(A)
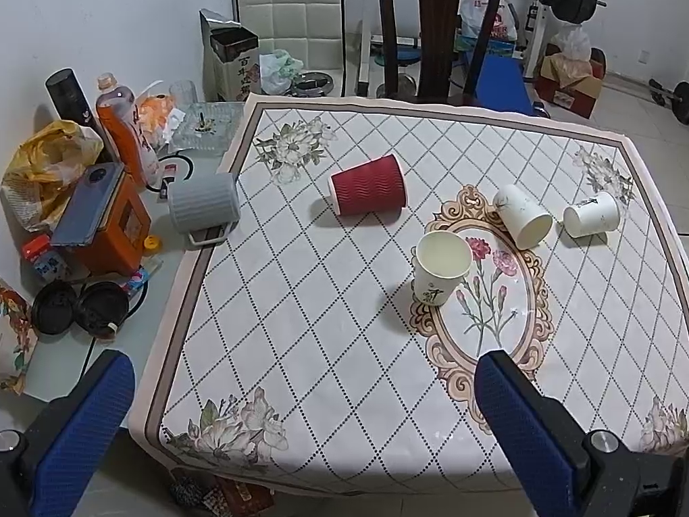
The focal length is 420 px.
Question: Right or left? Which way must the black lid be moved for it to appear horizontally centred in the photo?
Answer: right

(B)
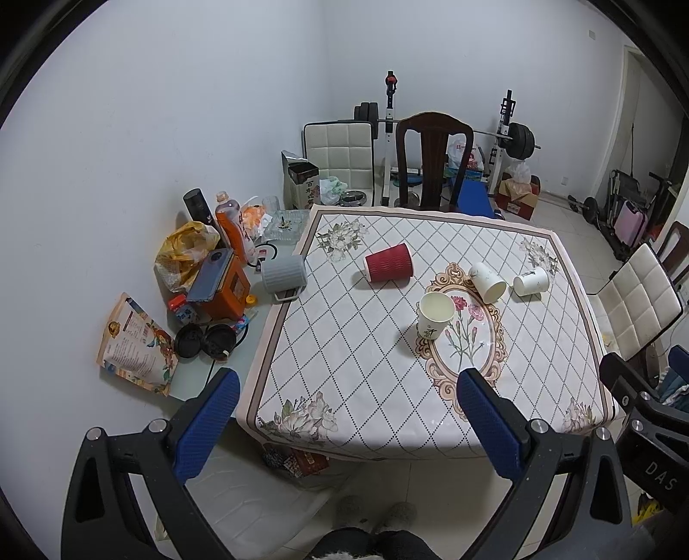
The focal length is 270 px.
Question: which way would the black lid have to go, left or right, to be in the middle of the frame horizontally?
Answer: right

